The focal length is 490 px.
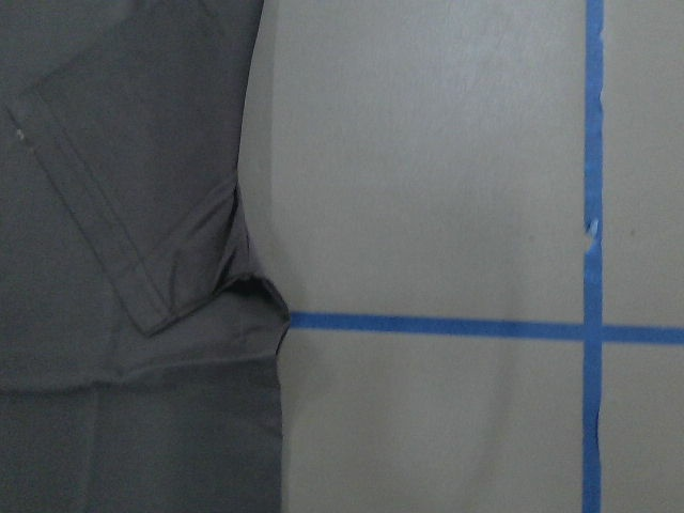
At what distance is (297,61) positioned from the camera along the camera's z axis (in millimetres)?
296

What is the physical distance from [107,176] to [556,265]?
0.266 metres

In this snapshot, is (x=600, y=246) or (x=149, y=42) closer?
(x=600, y=246)

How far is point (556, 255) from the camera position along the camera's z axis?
0.276 m

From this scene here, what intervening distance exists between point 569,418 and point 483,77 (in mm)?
197

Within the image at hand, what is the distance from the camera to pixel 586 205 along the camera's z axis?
27.6 cm

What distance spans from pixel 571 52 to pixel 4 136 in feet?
1.128

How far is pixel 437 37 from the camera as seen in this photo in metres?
0.291

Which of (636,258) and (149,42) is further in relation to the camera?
(149,42)

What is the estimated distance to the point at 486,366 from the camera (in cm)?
27.4

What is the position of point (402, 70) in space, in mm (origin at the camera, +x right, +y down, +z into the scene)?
(35, -109, 291)

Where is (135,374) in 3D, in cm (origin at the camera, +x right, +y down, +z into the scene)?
(-12.0, 6.9, 28.5)

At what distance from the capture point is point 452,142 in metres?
0.285

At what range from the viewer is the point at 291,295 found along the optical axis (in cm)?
28.4

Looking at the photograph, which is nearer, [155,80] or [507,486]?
[507,486]

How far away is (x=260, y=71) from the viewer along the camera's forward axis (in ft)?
0.976

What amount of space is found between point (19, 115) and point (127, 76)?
7.2 cm

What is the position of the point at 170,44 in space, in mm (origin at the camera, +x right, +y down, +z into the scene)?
(-105, -129, 301)

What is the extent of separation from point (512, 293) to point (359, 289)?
0.280 feet

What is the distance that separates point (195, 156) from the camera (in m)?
0.294

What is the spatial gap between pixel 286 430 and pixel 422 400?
0.078 metres
